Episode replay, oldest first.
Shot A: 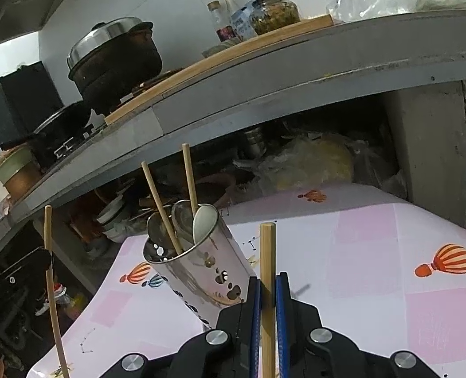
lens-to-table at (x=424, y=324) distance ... 219 millimeters
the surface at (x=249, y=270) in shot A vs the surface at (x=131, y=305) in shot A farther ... the surface at (x=131, y=305) in shot A
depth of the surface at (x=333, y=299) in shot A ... 316 millimeters
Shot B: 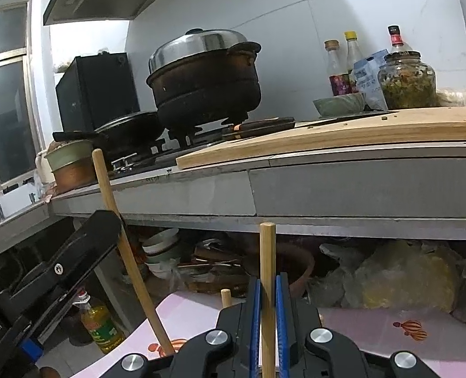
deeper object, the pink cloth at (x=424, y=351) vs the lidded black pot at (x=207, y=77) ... the lidded black pot
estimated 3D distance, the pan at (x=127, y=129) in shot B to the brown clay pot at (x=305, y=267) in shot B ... 703 millimeters
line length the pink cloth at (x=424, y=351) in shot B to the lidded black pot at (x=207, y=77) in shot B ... 652 millimeters
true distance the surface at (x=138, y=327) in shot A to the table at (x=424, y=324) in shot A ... 451 millimeters
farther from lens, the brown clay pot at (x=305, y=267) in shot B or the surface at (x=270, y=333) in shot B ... the brown clay pot at (x=305, y=267) in shot B
